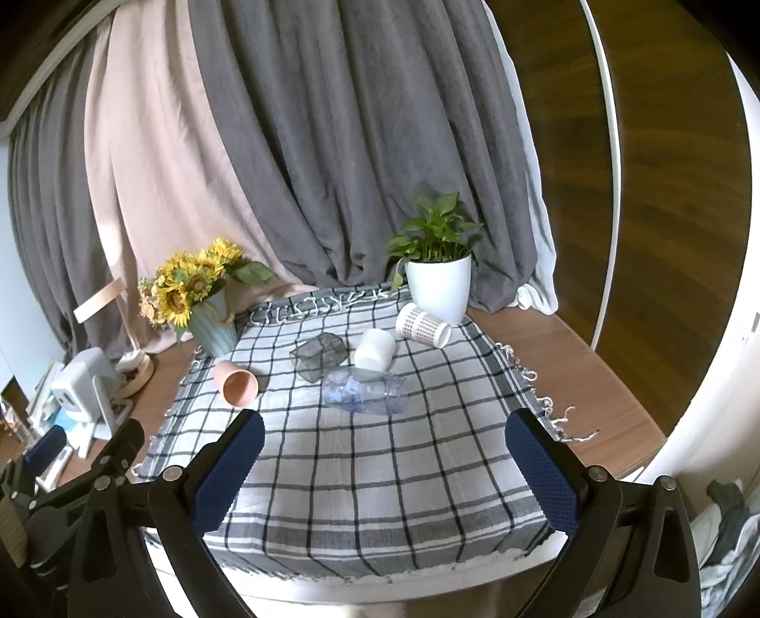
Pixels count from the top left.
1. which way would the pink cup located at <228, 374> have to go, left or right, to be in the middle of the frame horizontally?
right
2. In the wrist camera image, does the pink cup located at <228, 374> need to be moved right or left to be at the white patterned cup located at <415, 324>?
right
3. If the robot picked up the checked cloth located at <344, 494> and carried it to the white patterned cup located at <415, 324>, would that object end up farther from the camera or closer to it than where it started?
farther
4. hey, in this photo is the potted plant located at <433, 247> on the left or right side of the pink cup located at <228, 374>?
right
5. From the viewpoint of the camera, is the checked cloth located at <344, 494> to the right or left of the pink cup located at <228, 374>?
right
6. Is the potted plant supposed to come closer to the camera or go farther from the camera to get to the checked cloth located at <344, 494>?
closer
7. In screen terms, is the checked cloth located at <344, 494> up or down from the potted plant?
down
